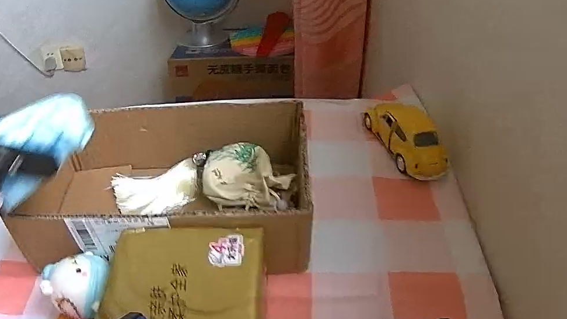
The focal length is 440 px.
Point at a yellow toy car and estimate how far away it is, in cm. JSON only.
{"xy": [408, 140], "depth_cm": 39.2}
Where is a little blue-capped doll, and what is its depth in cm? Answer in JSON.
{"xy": [76, 286], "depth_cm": 25.9}
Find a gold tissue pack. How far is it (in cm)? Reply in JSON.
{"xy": [196, 315], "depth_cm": 22.4}
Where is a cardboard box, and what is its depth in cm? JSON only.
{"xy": [288, 241], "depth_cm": 29.0}
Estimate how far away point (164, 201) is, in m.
0.361
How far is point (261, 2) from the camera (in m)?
1.150
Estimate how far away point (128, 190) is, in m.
0.362
